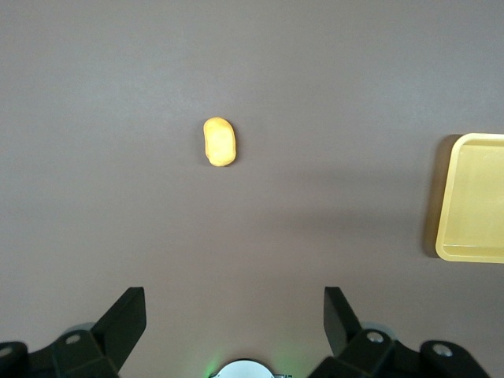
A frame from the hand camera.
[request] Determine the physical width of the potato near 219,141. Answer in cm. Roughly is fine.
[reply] 6 cm
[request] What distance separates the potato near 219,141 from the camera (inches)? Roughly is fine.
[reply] 22 in
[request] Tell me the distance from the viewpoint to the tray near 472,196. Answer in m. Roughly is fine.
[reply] 0.62 m
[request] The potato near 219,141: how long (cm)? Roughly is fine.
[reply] 9 cm
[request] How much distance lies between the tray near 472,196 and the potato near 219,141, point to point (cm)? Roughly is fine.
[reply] 52 cm
